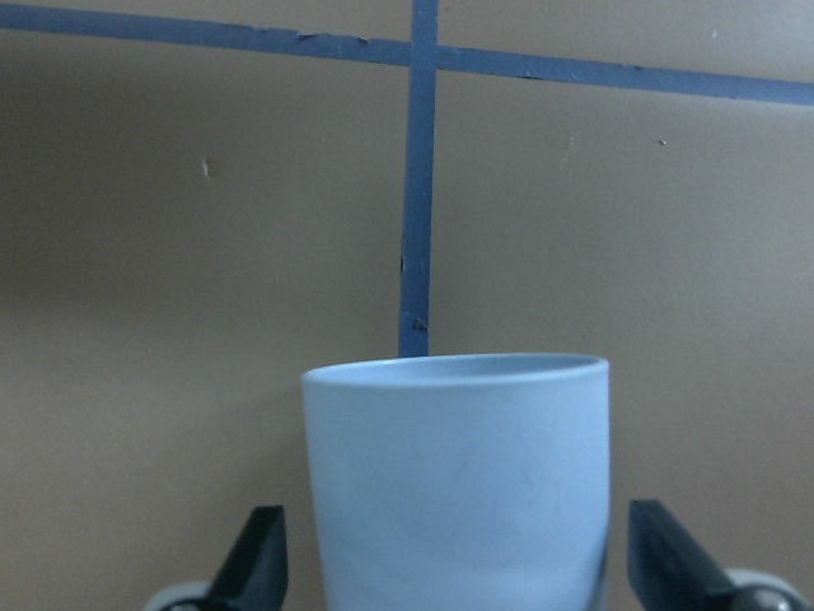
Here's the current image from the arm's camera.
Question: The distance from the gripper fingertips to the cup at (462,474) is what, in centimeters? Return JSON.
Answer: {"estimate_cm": 3.3}

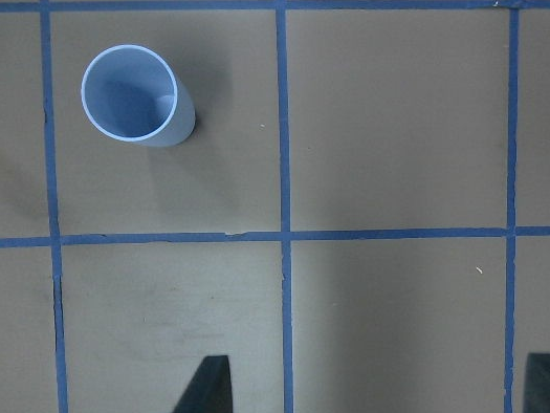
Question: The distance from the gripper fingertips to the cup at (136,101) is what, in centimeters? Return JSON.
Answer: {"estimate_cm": 42.8}

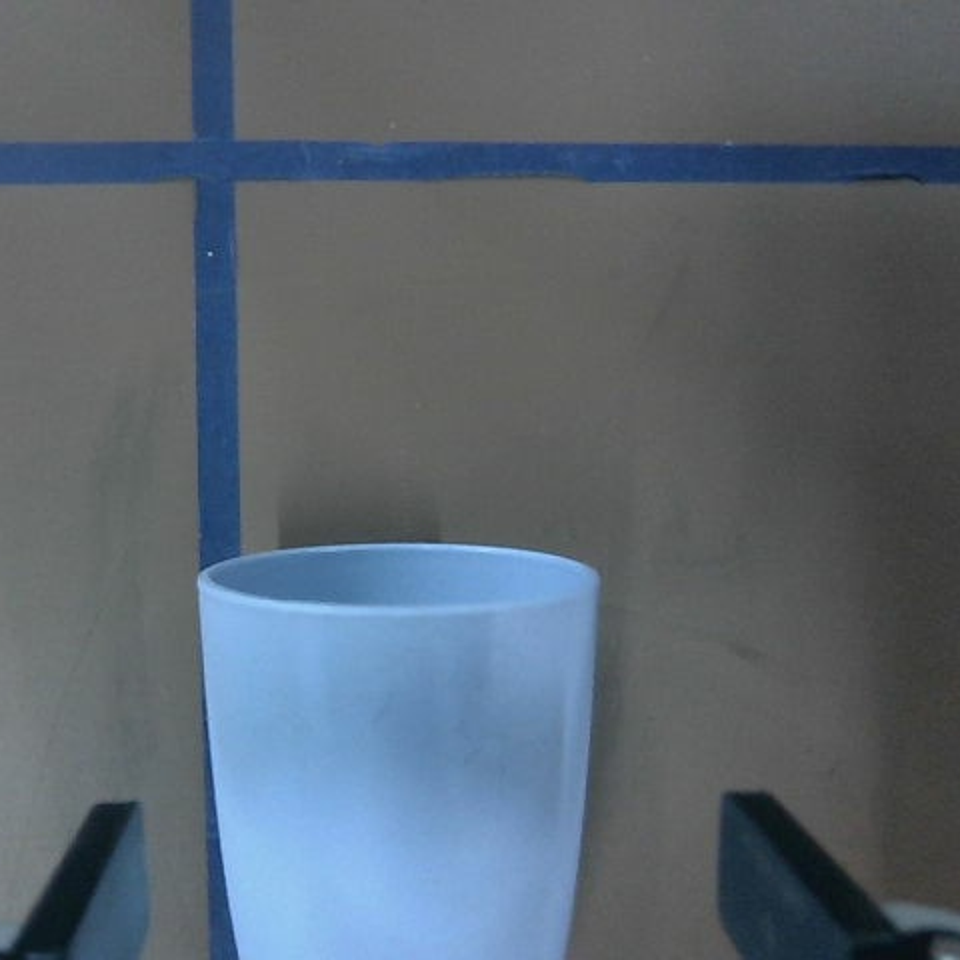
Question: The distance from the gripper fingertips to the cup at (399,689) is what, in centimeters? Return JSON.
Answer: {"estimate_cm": 2.8}

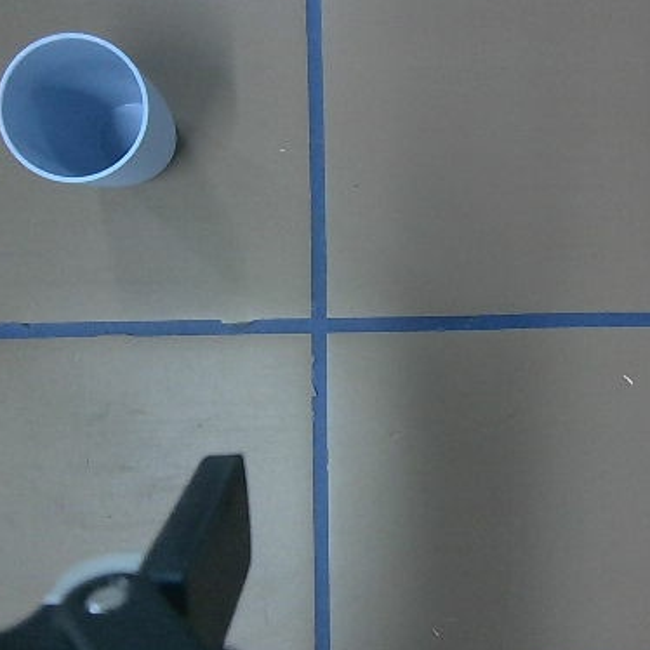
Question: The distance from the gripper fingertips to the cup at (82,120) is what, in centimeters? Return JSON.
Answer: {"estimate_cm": 43.8}

